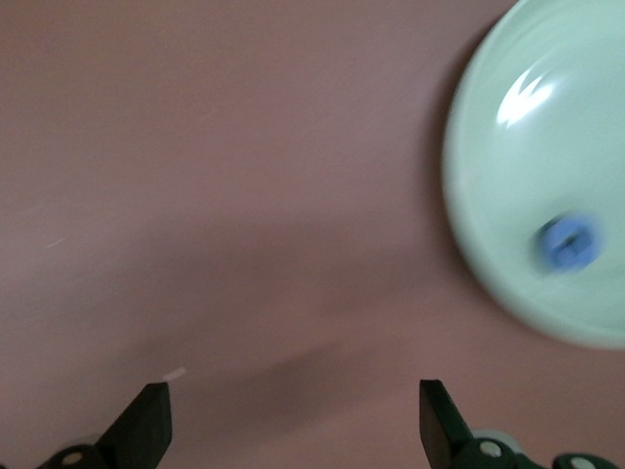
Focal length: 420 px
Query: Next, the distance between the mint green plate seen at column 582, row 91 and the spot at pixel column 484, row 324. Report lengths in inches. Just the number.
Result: 5.5
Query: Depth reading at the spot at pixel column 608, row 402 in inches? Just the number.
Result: 9.7
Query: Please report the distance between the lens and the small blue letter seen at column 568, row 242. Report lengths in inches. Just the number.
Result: 9.0
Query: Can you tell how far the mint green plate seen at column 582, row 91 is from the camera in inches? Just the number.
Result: 8.9
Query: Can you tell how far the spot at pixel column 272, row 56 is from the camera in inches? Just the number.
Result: 9.0
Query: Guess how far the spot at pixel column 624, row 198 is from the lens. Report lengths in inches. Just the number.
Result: 9.2
